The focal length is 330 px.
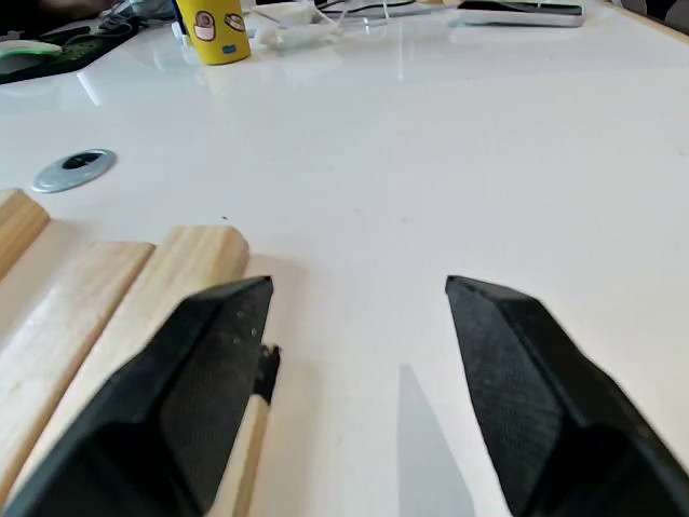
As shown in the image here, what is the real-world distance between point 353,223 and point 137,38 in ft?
2.093

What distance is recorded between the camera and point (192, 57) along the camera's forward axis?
446 millimetres

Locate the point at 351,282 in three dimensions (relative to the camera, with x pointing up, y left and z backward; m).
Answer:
(-0.011, -0.003, -0.147)

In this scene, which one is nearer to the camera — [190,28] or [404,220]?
[404,220]

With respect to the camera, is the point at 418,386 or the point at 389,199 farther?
the point at 389,199

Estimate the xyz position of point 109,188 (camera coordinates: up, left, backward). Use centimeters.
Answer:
(4.7, 16.0, -22.8)

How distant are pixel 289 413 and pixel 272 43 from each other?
48.2cm

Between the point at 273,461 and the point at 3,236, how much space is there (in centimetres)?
20.1

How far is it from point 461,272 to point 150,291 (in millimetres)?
130

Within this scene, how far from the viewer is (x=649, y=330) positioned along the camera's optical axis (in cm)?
11.6

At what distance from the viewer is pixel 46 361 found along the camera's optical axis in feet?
0.383

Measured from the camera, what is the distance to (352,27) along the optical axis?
1.503 ft

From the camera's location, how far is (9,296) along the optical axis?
0.535ft

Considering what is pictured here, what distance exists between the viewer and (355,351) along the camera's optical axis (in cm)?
12.3

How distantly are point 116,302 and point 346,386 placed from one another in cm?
9.7

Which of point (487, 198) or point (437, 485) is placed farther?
point (487, 198)

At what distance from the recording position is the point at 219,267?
141mm

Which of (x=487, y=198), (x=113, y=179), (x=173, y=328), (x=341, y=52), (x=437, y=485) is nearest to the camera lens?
(x=173, y=328)

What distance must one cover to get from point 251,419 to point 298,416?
0.051 ft

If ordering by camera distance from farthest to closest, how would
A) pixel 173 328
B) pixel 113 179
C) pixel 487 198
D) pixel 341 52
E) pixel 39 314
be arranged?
pixel 341 52 → pixel 113 179 → pixel 487 198 → pixel 39 314 → pixel 173 328

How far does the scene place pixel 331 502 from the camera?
0.297ft

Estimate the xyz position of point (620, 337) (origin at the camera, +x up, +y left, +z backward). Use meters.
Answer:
(-0.029, -0.100, -0.116)

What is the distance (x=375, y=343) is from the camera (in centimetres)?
12.4
